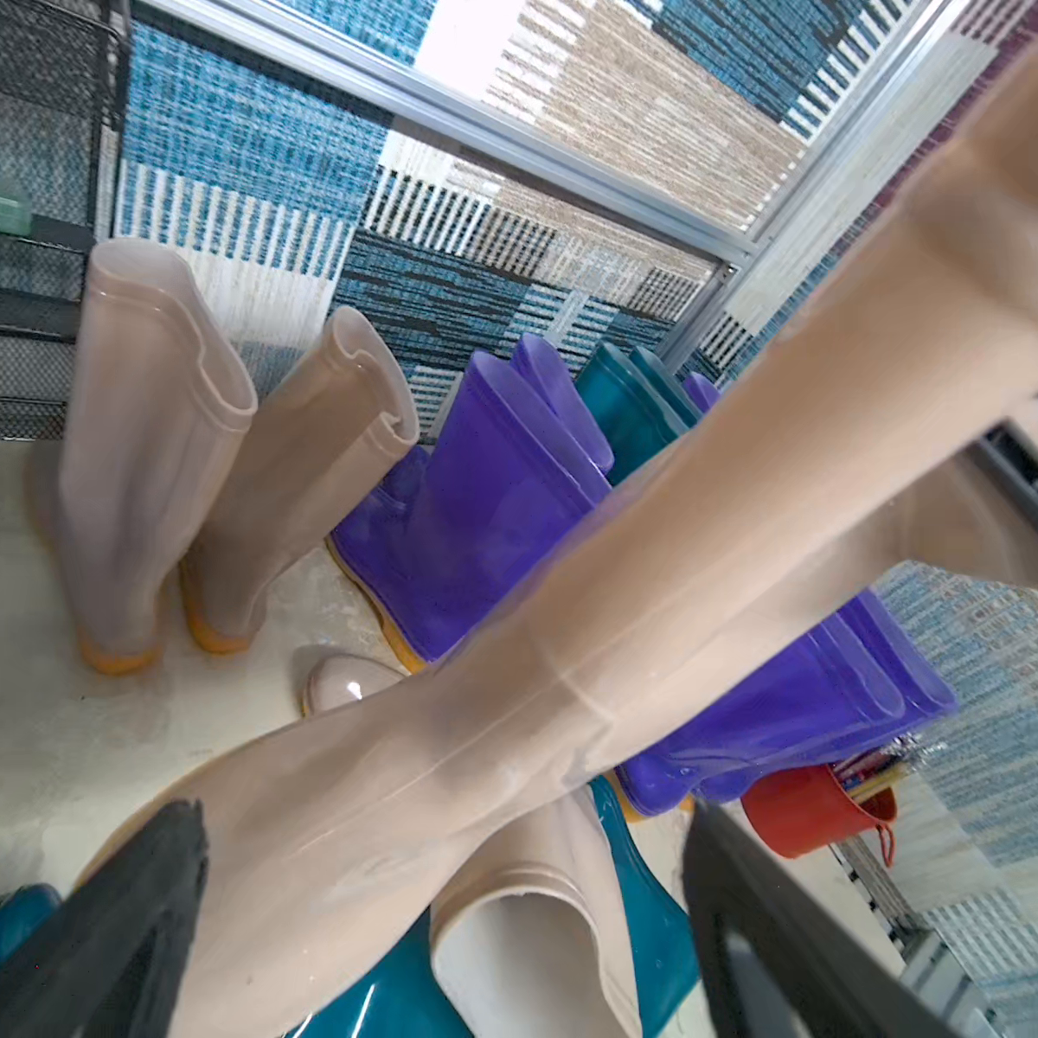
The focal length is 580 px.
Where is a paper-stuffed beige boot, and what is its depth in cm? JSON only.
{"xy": [333, 430], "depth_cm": 40.8}
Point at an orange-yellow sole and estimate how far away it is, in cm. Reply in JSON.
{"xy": [402, 650], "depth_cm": 57.6}
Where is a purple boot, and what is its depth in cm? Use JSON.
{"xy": [443, 538], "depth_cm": 51.6}
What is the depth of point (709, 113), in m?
0.65
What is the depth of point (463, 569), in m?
0.51
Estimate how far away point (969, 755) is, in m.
0.66
